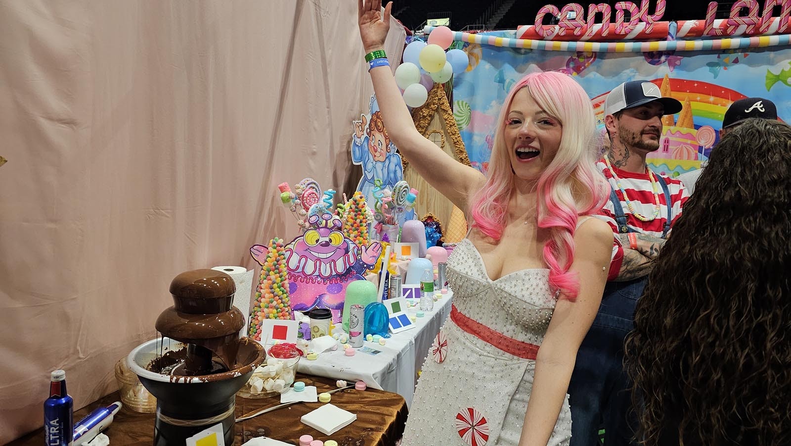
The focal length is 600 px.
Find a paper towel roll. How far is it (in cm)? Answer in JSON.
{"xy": [241, 291], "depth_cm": 180.1}
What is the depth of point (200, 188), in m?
1.887
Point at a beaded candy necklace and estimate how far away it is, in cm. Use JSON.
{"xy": [627, 198], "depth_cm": 190.3}
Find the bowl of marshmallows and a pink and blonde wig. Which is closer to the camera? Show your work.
Bowl of marshmallows: pixel (273, 373), depth ≈ 163.0 cm
Pink and blonde wig: pixel (555, 182), depth ≈ 133.6 cm
Comparison: 133.6 < 163.0
Closer to the camera: pink and blonde wig
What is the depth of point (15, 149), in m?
1.319
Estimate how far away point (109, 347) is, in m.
1.579
